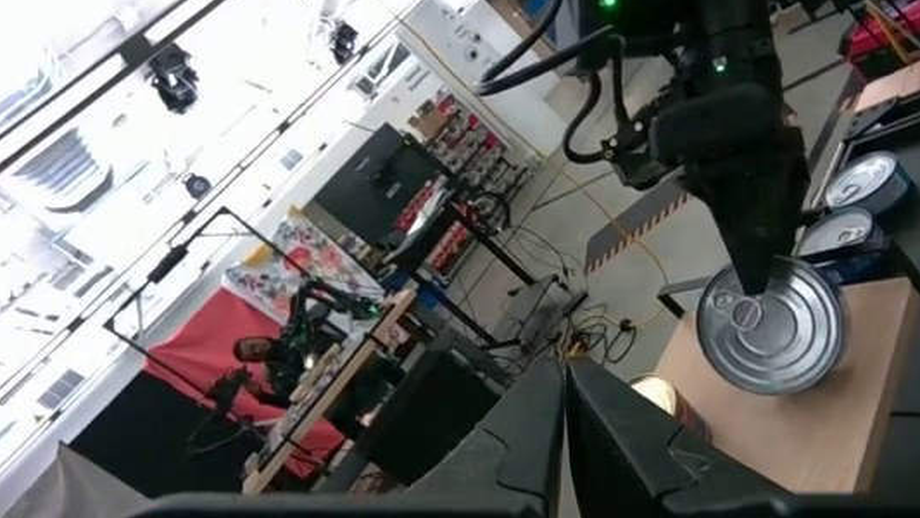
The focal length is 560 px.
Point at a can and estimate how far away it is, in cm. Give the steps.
Pixel: (770, 334)
Opposite edges: (700, 340), (845, 315)
Span in the image = √((845 − 700)² + (340 − 315)²) = 147 px
Real span ≈ 8.5 cm
Distance = focal length × real span / span in the image = 560 × 8.5 / 147 = 32.4 cm
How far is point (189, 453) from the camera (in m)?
3.72
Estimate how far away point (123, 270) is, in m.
3.71
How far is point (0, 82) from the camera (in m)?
3.03
